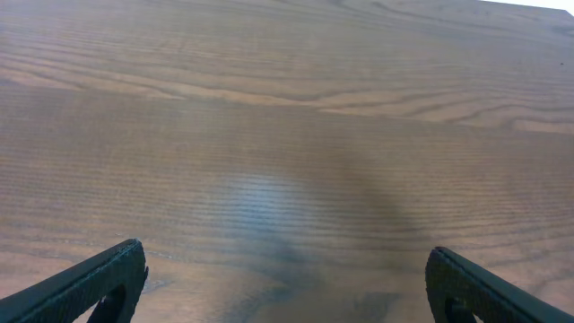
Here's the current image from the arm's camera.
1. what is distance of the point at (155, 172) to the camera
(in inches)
9.6 inches.
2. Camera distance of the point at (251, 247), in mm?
215 millimetres.
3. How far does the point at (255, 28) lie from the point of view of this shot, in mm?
396 millimetres.
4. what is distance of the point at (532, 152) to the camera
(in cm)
30.3 centimetres.
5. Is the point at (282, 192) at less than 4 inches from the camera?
No.
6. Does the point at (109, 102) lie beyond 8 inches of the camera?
Yes.
